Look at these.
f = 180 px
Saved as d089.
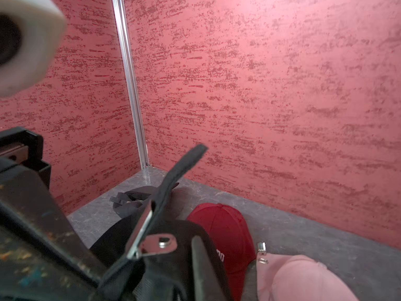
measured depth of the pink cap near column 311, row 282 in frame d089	36 centimeters
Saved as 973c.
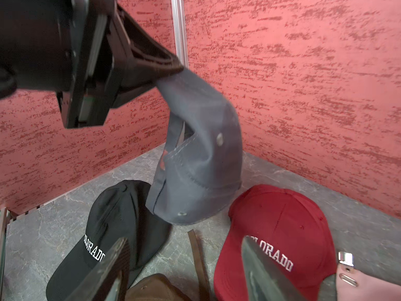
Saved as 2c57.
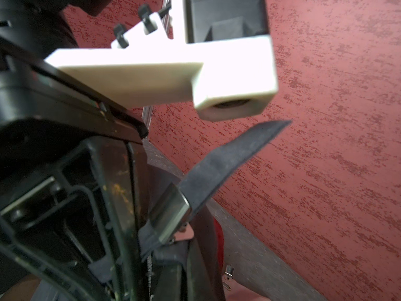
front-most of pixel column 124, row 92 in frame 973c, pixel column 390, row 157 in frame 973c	pixel column 124, row 92 in frame 973c
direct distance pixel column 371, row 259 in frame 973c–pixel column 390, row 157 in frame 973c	20 centimeters
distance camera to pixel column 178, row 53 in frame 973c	71 centimeters
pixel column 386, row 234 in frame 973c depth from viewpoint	41 centimeters
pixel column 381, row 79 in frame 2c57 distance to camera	38 centimeters
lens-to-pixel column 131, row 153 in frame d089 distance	90 centimeters
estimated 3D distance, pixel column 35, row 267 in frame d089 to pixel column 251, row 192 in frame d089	67 centimeters
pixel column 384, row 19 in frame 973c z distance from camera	33 centimeters
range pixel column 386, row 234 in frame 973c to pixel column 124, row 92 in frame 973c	56 centimeters
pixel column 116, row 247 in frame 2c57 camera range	7 centimeters
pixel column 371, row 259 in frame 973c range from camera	37 centimeters
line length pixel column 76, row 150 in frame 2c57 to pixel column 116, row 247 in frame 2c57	4 centimeters
